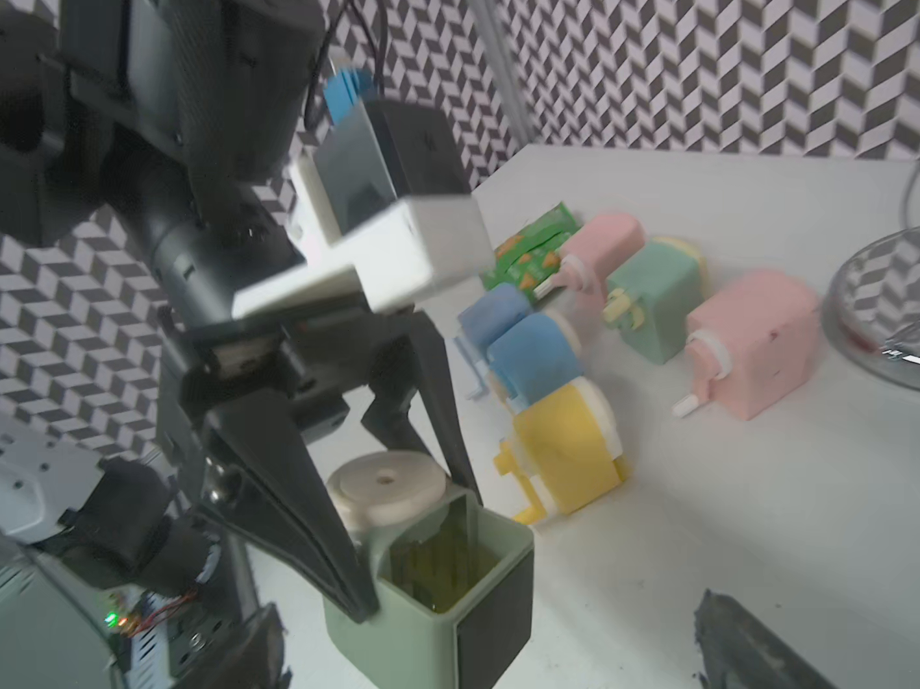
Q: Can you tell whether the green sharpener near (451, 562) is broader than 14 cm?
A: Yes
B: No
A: B
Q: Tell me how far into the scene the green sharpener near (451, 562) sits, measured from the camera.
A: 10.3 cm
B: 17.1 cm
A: B
